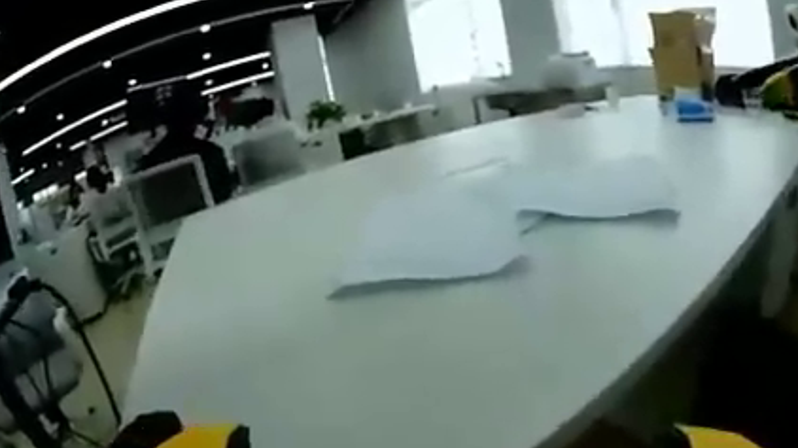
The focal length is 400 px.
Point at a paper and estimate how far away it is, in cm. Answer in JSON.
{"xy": [428, 235], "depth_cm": 48.8}
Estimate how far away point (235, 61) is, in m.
5.76
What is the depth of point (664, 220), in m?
0.42
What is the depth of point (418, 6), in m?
4.26
